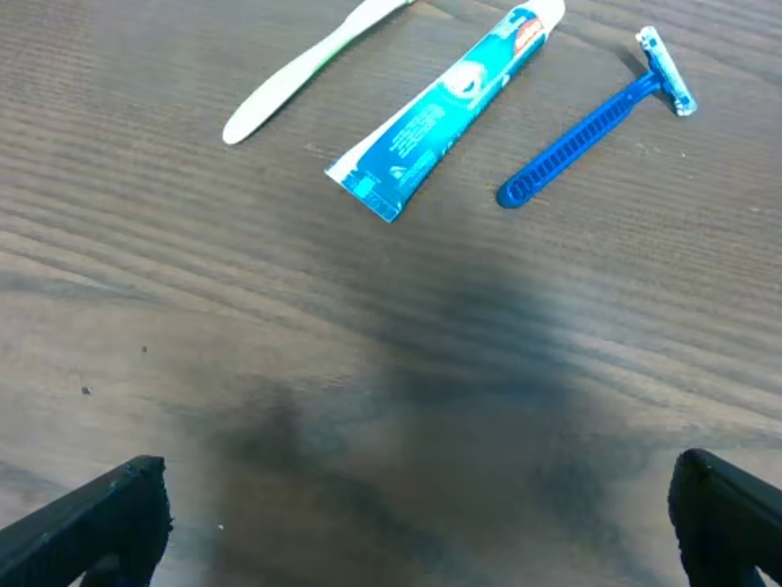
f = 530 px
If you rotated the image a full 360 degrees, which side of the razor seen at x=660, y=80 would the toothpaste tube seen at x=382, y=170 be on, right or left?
left
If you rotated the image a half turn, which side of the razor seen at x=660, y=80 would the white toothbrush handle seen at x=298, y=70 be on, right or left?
right
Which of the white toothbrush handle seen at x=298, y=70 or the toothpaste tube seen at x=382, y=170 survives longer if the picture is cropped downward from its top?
the toothpaste tube
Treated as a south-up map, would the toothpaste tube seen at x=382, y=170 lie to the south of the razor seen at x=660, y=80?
no
